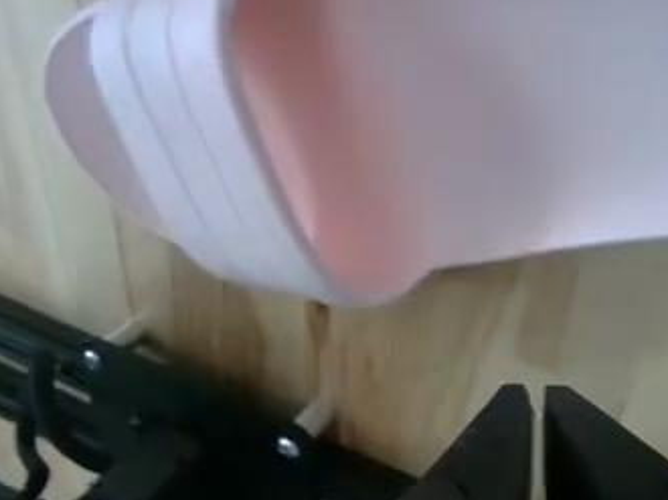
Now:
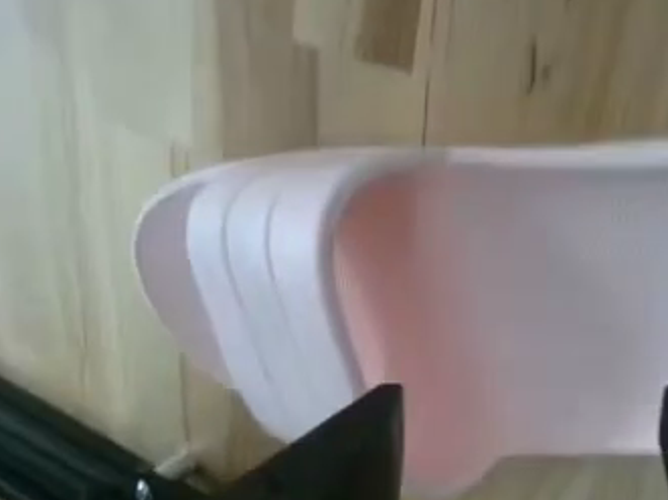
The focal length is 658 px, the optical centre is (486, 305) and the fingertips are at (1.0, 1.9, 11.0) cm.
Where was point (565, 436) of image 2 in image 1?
[488, 242]
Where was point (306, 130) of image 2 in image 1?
out of view
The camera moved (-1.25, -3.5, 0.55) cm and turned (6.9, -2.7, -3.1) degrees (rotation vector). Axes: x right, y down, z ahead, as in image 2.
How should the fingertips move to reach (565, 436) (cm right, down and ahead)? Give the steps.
Same point in image 1: (488, 242)
Lens distortion: small
Without the rotation = (488, 242) rotated by (-6.9, 2.7, 3.1) degrees = (520, 322)
Parallax in y = 322 - 436 = -114 px
Pixels from centre = 322 - 305 = 17 px
Depth = (focal length · move down - pixels from centre · move ahead) / parallax = (658 · (-3.5) - 17 · 0.55) / (-114) = (-2303 - 9.35) / (-114) = -2312.35 / (-114) = 20.3 cm
Right of the camera = (x - centre x) · depth / focal length = (565 - 486) · 20.3 / 658 = 2.4 cm
Down from the camera = (y - centre y) · depth / focal length = (436 - 305) · 20.3 / 658 = 4.0 cm
From the fingertips = (right, down, depth) - fingertips = (2.4, 4.0, 20.3) - (1.0, 1.9, 11.0) = (1.4, 2.1, 9.3) cm
Between the fingers? no
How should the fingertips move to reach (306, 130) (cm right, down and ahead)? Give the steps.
Same point in image 1: out of view, so can't triangulate
Depth ≈ 22.5 cm
Right of the camera = (x - centre x) · depth / focal length = (306 - 486) · 22.5 / 658 = -6.2 cm
Down from the camera = (y - centre y) · depth / focal length = (130 - 305) · 22.5 / 658 = -6.0 cm
From the fingertips = (right, down, depth) - fingertips = (-6.2, -6.0, 22.5) - (1.0, 1.9, 11.0) = (-7.2, -7.9, 11.5) cm
Between the fingers? no
